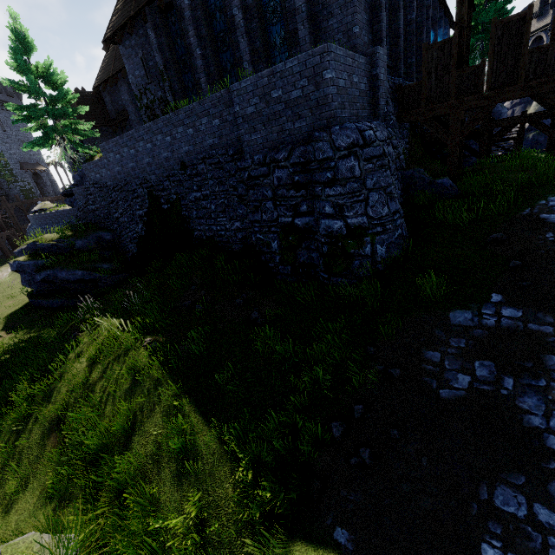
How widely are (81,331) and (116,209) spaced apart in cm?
838

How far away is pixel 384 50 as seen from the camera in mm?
9656

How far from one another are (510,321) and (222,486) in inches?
244

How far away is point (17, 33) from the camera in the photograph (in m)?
16.6

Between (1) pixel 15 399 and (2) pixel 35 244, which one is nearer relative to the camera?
(1) pixel 15 399

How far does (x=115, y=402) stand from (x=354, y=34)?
14.5 m

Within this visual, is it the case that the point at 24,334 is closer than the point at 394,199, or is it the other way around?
the point at 394,199

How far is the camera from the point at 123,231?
16.5m

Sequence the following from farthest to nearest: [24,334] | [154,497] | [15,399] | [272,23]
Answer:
[24,334], [272,23], [15,399], [154,497]

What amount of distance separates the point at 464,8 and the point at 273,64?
24.1 feet

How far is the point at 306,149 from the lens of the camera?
8.30 m

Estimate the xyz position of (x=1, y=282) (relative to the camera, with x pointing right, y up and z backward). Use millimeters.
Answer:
(-24790, -428, -24906)

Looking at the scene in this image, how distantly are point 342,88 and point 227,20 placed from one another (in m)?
8.85

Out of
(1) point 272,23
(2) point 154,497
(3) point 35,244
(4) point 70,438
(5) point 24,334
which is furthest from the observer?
(3) point 35,244

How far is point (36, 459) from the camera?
6.52 metres

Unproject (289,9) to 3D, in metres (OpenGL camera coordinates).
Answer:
(0.47, 10.71, -11.07)

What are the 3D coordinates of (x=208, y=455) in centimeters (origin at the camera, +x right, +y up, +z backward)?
(-134, -347, -540)

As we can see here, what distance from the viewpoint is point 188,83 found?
15.6 metres

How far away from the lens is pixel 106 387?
25.0 feet

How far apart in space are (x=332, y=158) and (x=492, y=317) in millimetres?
5336

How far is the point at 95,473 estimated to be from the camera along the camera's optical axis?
587 cm

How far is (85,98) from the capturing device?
24.6 m
